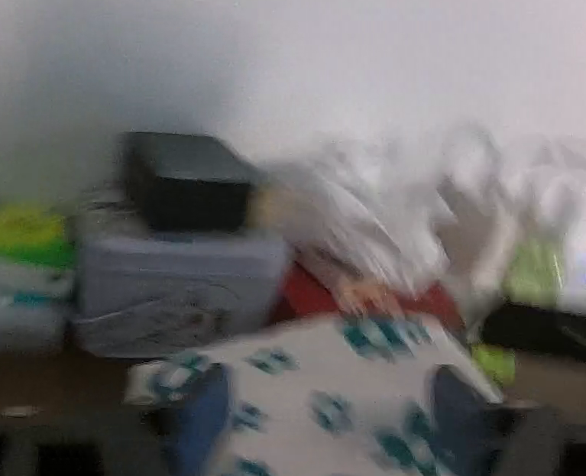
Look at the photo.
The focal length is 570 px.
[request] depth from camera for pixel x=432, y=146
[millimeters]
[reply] approx. 368 mm
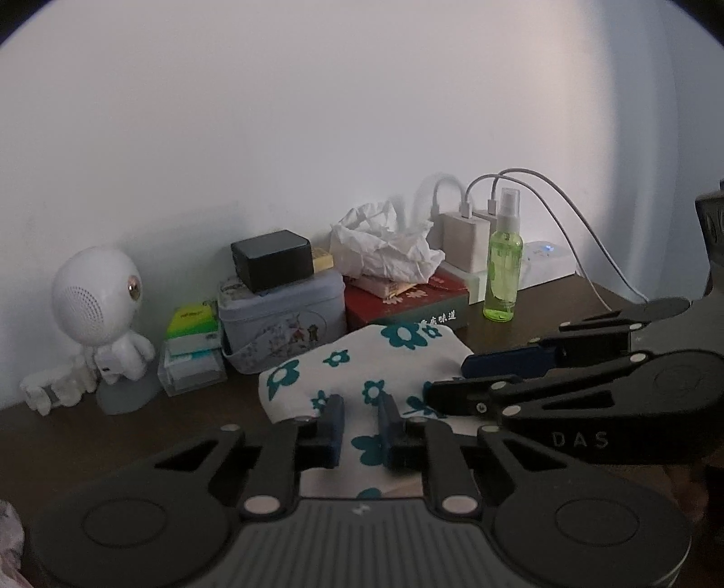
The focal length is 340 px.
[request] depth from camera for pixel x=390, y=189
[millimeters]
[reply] approx. 319 mm
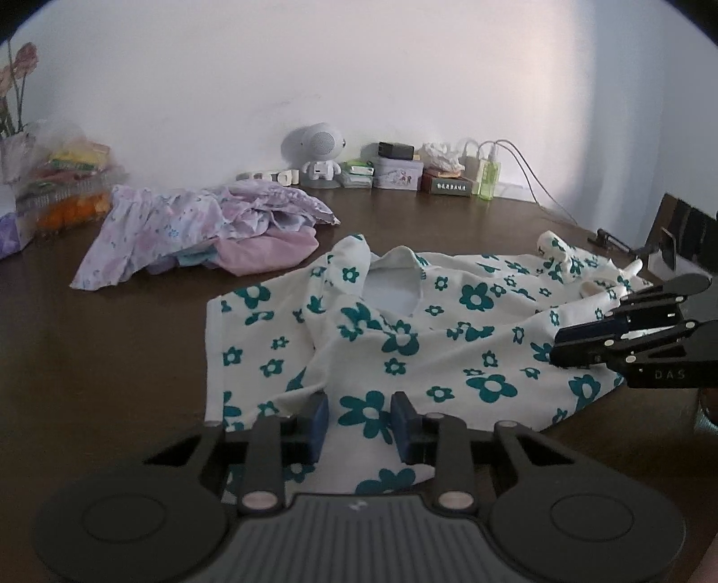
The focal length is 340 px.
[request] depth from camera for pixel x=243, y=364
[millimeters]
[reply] approx. 191 mm
